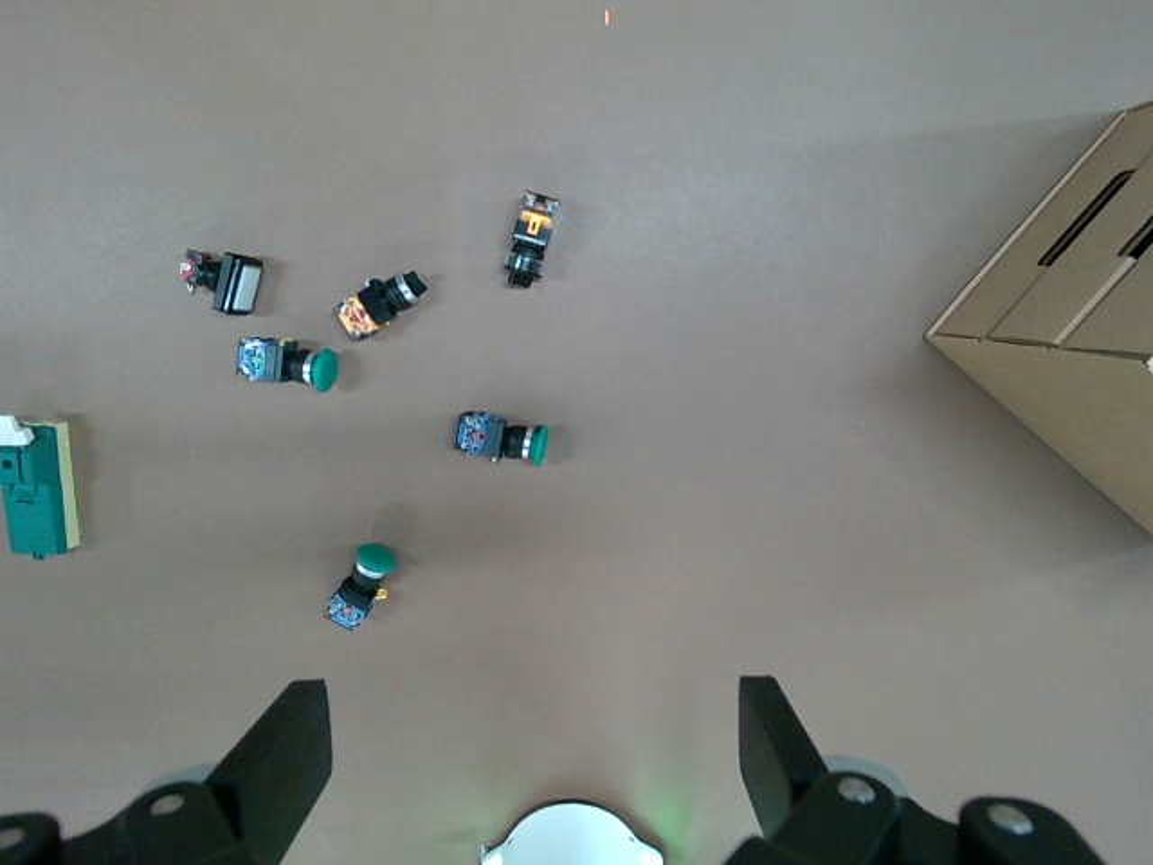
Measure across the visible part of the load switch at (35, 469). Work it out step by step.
Real size: about 12.5 cm
Opposite edges: (30, 421), (45, 557)
Apparent size = sqrt((45 - 30)^2 + (557 - 421)^2) = 137 px
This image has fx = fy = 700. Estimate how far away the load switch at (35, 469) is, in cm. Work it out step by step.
Depth = focal length * real size / apparent size = 700 * 12.5 / 137 = 63.9 cm
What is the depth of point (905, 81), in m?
0.579
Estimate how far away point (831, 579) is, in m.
0.667
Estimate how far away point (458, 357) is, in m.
0.625
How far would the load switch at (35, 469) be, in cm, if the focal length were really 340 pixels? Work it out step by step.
Depth = focal length * real size / apparent size = 340 * 12.5 / 137 = 31.0 cm
